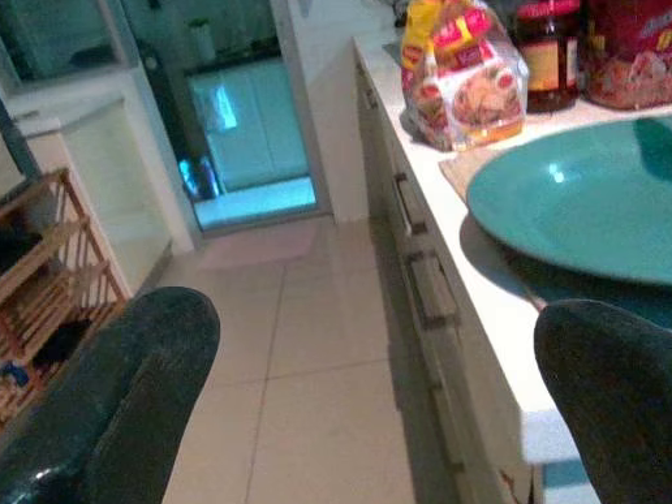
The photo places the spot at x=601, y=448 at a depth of 3.2 in.
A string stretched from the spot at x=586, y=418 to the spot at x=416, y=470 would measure 39.5 in.
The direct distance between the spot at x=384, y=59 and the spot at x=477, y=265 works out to 35.4 in.
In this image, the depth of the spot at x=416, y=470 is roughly 39.5 in.
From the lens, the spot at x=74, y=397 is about 2.5 in away.
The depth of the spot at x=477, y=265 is 12.2 in.
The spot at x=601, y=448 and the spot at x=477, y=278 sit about 8.6 in from each other.
